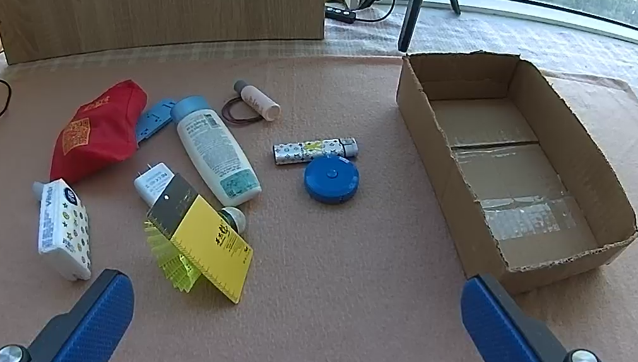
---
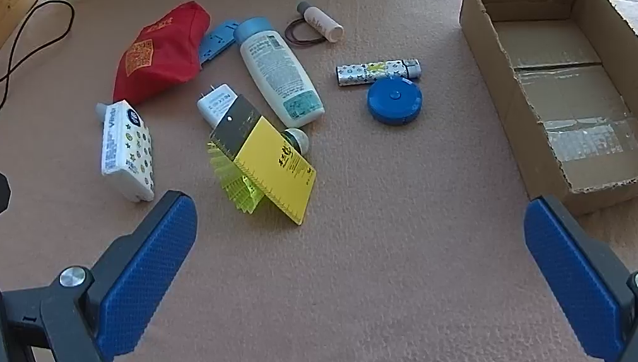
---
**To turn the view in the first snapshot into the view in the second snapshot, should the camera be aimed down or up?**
down

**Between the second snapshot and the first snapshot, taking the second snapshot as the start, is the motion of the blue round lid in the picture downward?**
yes

